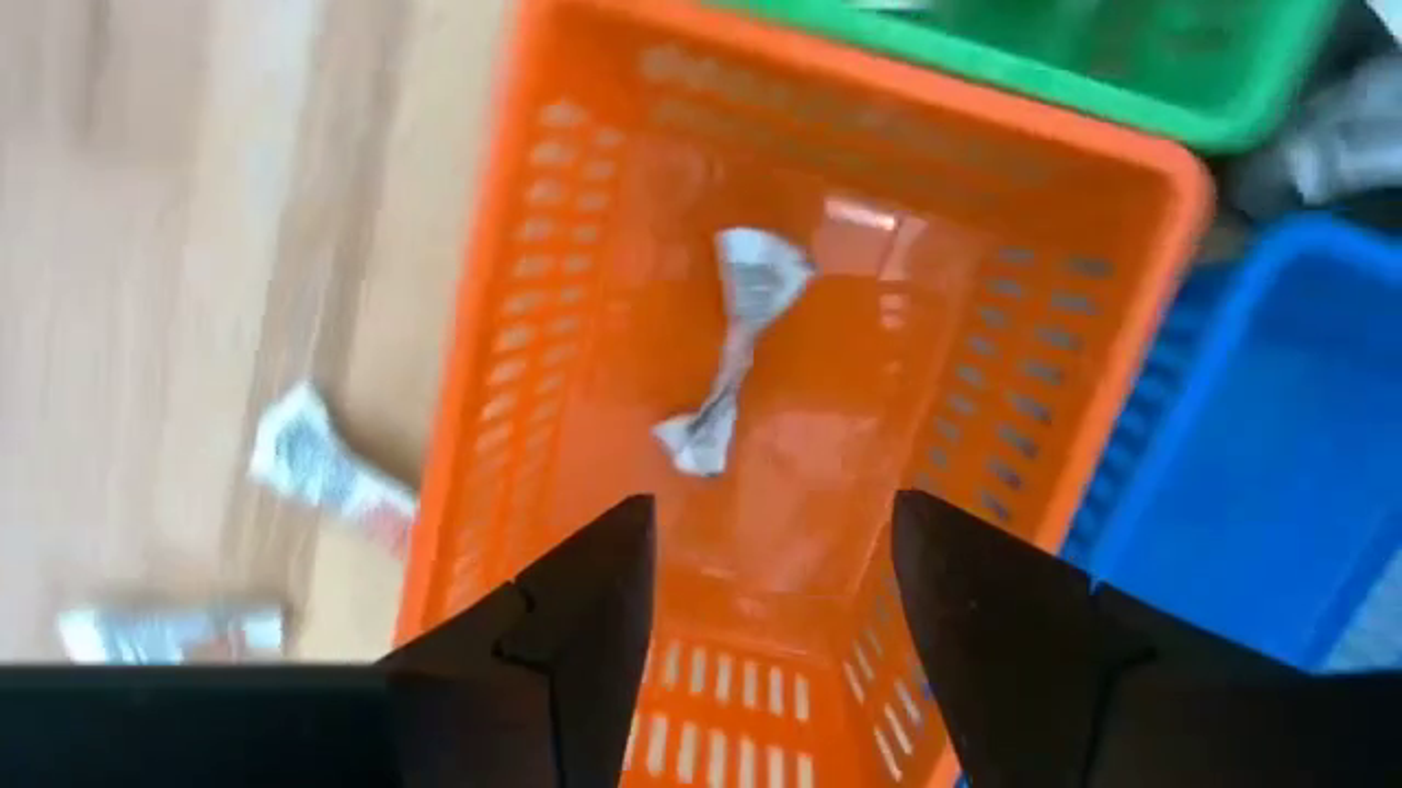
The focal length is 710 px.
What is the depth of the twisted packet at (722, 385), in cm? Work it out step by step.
Physical size ≈ 6.1 cm
Opposite edges: (694, 474), (772, 234)
Apparent size = √((772 - 694)² + (474 - 234)²) = 252 px
Distance from the camera = focal length × physical size / apparent size = 710 × 6.1 / 252 = 17.2 cm
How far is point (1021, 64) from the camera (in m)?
0.114
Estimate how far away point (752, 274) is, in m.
0.157
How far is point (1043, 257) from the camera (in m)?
0.149
